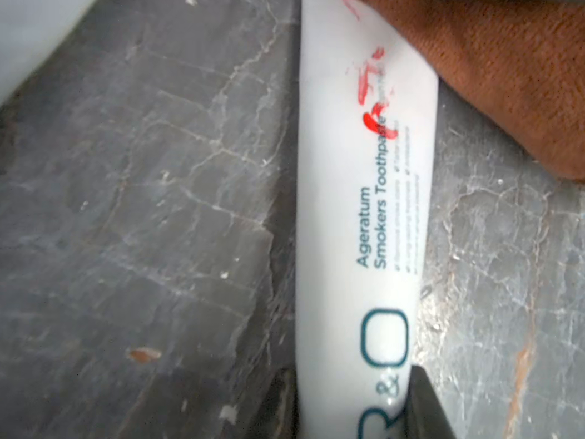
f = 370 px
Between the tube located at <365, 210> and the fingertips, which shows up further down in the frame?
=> The fingertips
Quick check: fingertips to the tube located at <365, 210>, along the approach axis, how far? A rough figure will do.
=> 2 cm
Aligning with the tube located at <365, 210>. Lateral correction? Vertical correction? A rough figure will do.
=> Right: 0 cm and up: 4 cm
